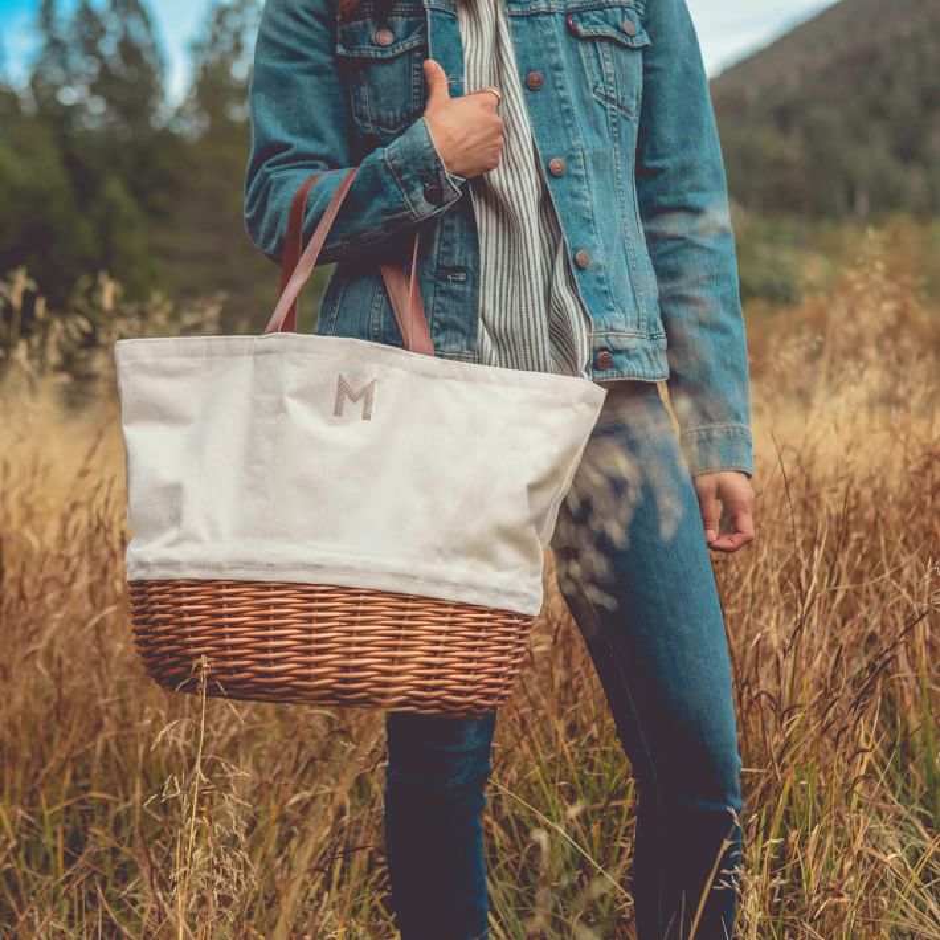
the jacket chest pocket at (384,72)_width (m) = 0.09
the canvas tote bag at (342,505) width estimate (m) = 0.55
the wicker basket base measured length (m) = 0.38
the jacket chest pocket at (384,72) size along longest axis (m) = 0.14
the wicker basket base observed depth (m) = 1.64
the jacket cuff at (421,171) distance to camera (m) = 1.76
